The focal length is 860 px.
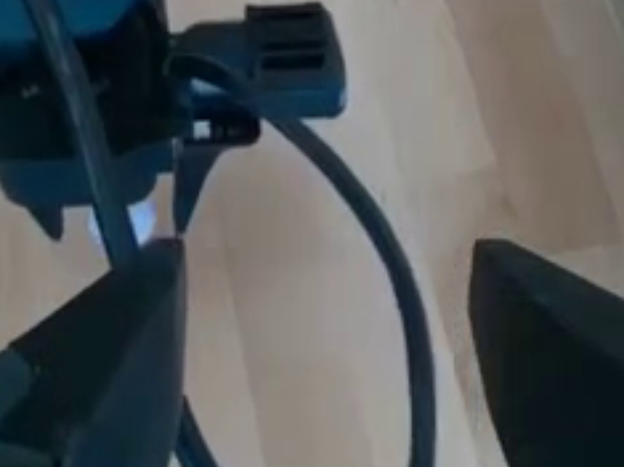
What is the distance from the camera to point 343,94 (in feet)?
0.950

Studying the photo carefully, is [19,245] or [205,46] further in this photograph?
[19,245]

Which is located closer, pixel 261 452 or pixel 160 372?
pixel 160 372

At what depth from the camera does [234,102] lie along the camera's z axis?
29.2 centimetres

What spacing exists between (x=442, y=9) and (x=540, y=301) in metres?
0.384

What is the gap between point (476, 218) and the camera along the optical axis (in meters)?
0.421

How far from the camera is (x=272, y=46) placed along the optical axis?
29.0 centimetres

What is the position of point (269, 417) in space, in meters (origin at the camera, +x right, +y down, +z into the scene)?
(-0.020, 0.081, 0.392)

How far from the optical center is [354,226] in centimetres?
41.8

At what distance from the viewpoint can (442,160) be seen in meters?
0.428

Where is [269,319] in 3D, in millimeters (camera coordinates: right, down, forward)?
(-21, 39, 405)

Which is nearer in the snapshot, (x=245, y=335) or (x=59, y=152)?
(x=59, y=152)

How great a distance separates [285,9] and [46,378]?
0.246m

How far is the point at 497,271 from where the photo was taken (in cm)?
10.1

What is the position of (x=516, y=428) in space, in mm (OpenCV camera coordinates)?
(22, 21, 98)

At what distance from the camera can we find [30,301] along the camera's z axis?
40.3 cm

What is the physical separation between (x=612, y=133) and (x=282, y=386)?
20.4 centimetres

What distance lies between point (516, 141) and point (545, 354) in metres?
0.357

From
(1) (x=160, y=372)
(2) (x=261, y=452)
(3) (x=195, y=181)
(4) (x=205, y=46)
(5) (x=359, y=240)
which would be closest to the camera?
(1) (x=160, y=372)

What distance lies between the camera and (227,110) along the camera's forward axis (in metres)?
0.295

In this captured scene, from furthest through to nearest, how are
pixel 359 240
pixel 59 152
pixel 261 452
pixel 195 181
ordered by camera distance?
pixel 359 240 → pixel 261 452 → pixel 195 181 → pixel 59 152

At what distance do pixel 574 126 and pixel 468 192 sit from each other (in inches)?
2.57

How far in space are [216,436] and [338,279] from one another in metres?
0.090
